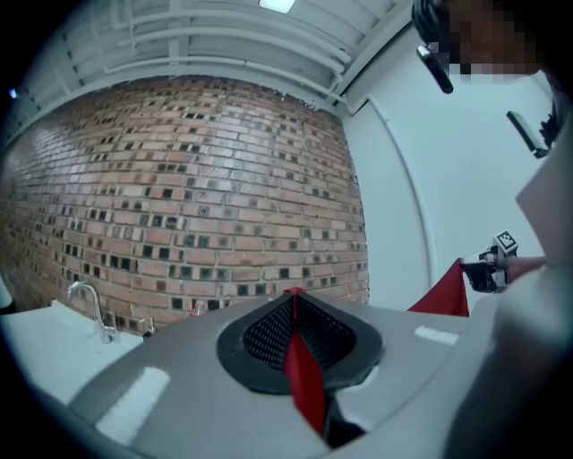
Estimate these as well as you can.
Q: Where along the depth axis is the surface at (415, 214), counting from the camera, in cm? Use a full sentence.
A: Along the camera's viewing axis, the surface at (415, 214) is 53 cm out.
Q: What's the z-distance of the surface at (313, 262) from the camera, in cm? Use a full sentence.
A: The range from the camera to the surface at (313, 262) is 64 cm.
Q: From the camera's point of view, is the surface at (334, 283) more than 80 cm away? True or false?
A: false
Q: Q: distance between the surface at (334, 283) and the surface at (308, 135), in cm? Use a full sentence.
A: In the real scene, the surface at (334, 283) and the surface at (308, 135) are separated by 94 cm, point to point.
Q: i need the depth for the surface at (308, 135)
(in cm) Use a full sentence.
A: Relative to the camera, the surface at (308, 135) sits at a depth of 81 cm.
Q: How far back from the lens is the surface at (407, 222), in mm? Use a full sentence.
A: The surface at (407, 222) is at a depth of 572 mm.
